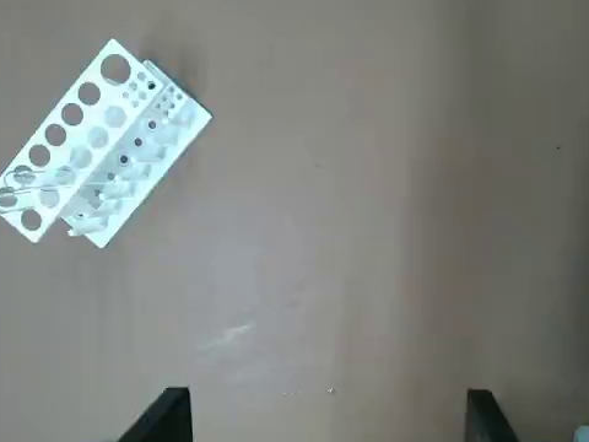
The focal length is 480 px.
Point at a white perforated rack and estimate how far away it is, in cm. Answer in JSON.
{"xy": [124, 122], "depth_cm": 48.6}
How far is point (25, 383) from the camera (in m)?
0.631
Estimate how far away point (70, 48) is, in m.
0.572
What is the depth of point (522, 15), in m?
0.567
